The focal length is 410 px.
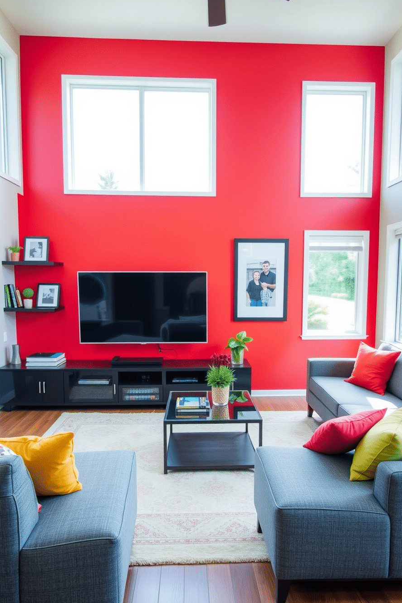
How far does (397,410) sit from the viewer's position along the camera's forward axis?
1995 mm

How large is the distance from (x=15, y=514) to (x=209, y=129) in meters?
4.32

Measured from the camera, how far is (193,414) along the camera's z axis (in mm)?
2909

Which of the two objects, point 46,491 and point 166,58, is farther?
point 166,58

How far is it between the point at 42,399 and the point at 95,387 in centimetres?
56

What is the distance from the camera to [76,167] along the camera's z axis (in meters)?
4.73

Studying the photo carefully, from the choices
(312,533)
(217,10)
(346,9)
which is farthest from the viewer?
(346,9)

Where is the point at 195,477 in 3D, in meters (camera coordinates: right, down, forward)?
(-0.04, 1.21, 2.76)

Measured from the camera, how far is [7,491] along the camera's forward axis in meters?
1.33

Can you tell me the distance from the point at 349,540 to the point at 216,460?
1.40m

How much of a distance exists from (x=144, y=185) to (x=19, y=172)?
135 cm

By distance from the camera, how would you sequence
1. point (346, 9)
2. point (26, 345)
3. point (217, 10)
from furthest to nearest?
point (26, 345)
point (346, 9)
point (217, 10)

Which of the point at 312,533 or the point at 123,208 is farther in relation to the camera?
the point at 123,208

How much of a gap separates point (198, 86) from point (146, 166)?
3.47 ft

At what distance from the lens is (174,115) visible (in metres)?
4.71

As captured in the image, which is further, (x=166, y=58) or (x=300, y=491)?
(x=166, y=58)

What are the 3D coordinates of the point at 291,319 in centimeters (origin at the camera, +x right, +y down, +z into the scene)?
(106, 21, 475)

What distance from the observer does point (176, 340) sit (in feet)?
15.0

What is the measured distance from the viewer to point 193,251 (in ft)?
15.4

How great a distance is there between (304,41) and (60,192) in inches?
125

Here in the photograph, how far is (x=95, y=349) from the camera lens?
4736 millimetres

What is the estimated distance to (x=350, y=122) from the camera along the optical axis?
4773mm

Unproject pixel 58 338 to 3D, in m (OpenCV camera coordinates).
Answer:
(-1.64, 0.43, 4.72)
